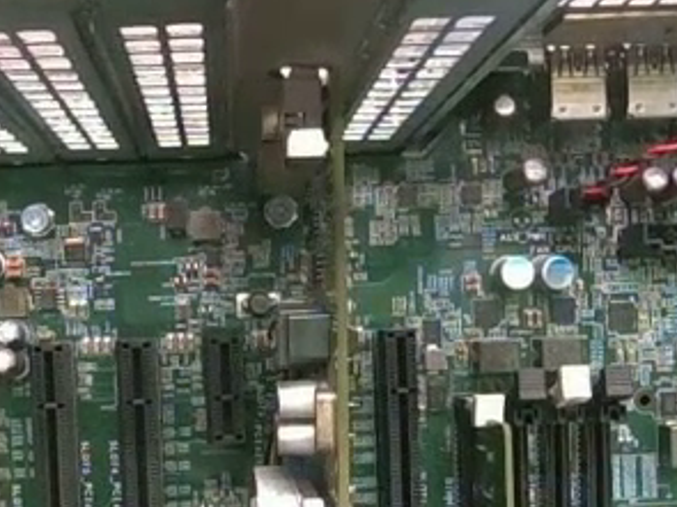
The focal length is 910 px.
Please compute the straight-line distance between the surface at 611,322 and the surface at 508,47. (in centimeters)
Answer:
Around 10.1 centimetres, point to point.
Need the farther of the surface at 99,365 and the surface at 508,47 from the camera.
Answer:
the surface at 99,365
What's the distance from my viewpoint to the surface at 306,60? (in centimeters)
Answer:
The depth is 14.5 centimetres.
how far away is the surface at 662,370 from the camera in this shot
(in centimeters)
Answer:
Close to 22.9 centimetres.
